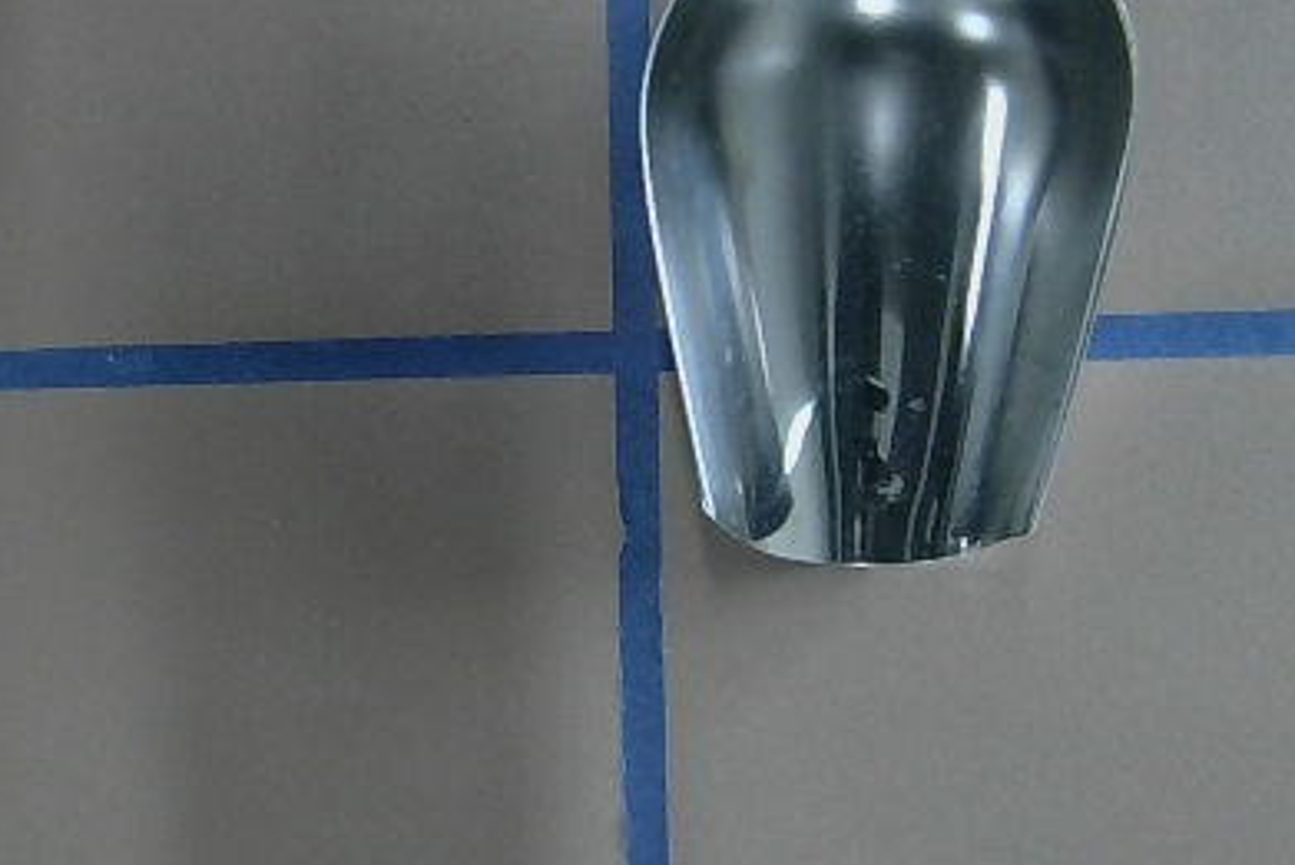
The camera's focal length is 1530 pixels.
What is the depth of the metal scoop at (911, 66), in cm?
29.7
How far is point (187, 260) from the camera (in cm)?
37.2
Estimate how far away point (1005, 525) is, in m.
0.32
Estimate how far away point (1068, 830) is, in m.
0.34
